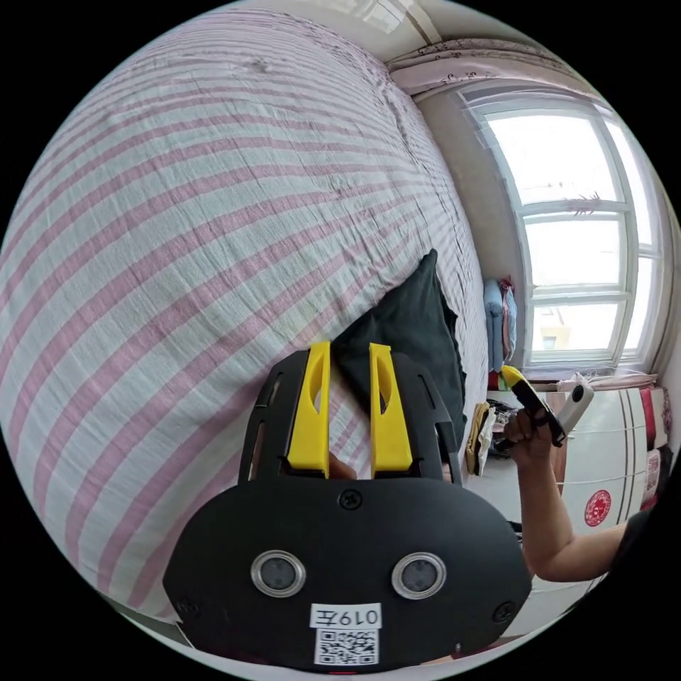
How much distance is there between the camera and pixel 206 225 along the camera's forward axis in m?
0.106

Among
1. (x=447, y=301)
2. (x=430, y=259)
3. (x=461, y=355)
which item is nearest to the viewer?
(x=430, y=259)

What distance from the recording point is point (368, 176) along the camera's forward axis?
0.261m

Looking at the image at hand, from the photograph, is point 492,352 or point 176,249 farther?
point 492,352

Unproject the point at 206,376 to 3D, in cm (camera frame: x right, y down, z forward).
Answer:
(-9.4, 2.1, 11.8)

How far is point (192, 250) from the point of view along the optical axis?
0.102 m

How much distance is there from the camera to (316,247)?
0.181 meters

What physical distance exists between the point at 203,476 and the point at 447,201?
1.113 m

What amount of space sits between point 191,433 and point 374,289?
25.8cm

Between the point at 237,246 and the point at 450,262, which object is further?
the point at 450,262

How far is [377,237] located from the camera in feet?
0.894

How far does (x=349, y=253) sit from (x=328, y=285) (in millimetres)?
64

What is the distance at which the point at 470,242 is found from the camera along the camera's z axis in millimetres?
1050

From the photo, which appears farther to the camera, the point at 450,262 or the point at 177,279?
the point at 450,262

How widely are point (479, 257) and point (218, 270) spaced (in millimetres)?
1943

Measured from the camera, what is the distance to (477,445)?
31.52 inches

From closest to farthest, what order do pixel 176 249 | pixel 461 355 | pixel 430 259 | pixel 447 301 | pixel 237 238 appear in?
pixel 176 249 → pixel 237 238 → pixel 430 259 → pixel 447 301 → pixel 461 355

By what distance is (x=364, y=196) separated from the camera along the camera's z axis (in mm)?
251

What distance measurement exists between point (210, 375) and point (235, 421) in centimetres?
3.9

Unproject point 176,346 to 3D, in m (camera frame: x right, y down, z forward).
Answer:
(-0.108, 0.001, 0.104)

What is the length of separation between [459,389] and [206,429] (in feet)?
2.107

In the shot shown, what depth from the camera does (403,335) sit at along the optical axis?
0.296 meters

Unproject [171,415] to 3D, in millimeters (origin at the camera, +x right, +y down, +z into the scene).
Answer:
(-115, 46, 99)
